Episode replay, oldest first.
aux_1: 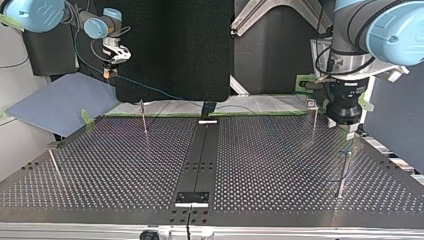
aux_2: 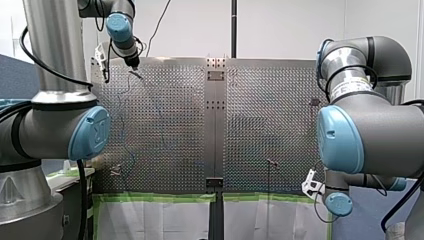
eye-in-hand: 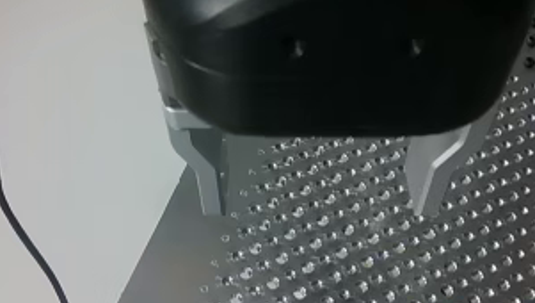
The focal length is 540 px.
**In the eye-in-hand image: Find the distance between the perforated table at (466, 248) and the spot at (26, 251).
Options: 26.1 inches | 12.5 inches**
12.5 inches

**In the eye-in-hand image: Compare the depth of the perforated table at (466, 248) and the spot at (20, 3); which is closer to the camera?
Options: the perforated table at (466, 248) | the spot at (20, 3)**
the perforated table at (466, 248)

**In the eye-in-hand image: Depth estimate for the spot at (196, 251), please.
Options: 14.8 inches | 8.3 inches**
14.8 inches

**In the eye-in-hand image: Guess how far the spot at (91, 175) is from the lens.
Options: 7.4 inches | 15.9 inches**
15.9 inches

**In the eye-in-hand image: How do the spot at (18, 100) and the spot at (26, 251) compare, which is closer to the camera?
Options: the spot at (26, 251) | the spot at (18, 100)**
the spot at (26, 251)

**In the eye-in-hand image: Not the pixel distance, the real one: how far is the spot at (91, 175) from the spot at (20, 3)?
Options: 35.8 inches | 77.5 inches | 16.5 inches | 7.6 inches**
7.6 inches

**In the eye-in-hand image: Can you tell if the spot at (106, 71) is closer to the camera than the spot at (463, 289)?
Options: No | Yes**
No

